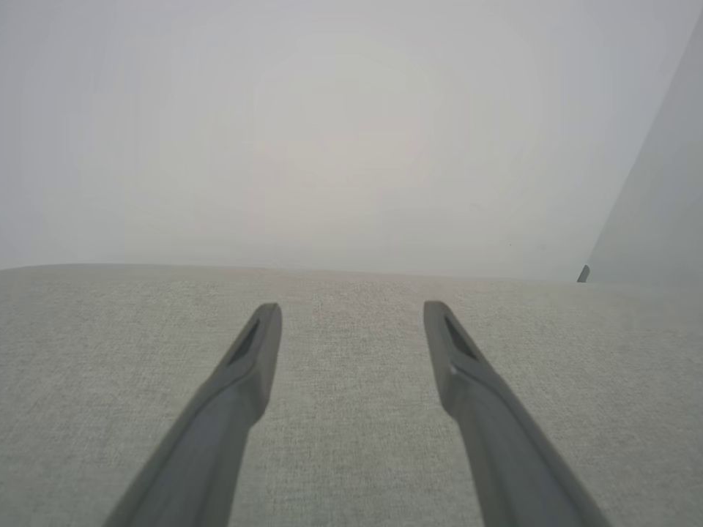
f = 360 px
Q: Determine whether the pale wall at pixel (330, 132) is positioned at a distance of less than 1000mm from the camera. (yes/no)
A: yes
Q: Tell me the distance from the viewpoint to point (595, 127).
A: Around 477mm.
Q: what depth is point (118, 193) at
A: It's about 478mm away.
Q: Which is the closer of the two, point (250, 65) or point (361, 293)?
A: Point (361, 293), it seems.
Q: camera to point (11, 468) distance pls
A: Around 159mm.
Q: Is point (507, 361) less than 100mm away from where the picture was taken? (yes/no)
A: no
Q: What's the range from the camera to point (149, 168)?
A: It's 464mm away.
